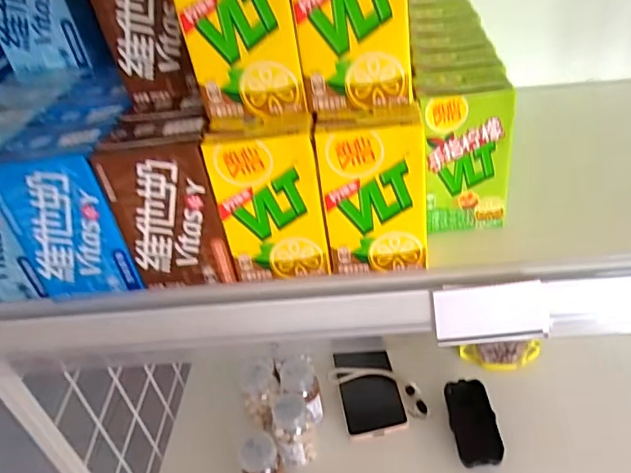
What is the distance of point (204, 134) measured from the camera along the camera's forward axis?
0.326 m

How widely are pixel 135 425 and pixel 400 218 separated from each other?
0.459 m

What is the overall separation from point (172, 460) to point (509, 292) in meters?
0.512

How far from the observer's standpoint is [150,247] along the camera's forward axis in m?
0.358

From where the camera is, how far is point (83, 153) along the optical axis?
324mm

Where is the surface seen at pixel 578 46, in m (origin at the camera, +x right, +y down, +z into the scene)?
(0.289, -0.209, 0.553)

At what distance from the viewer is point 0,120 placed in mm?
386

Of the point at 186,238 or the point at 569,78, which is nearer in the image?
the point at 186,238

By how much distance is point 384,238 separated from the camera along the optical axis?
342 millimetres

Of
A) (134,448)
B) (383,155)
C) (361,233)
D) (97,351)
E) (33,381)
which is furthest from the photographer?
(134,448)

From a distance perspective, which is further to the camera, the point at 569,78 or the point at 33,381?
the point at 569,78

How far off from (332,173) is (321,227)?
0.137ft

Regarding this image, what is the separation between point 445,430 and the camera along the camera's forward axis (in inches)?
24.80

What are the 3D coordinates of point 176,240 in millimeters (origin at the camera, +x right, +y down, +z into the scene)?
(-89, 3, 354)

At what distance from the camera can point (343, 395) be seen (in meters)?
0.681

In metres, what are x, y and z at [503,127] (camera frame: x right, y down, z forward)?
(0.124, -0.072, 0.338)

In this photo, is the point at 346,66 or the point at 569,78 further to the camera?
the point at 569,78

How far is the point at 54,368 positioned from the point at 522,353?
538 mm

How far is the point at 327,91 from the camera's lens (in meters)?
0.322

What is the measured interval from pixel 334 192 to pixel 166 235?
0.378 ft

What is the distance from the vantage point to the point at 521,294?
33.3cm

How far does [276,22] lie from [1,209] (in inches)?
8.06

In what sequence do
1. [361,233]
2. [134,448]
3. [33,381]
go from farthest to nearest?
[134,448]
[33,381]
[361,233]
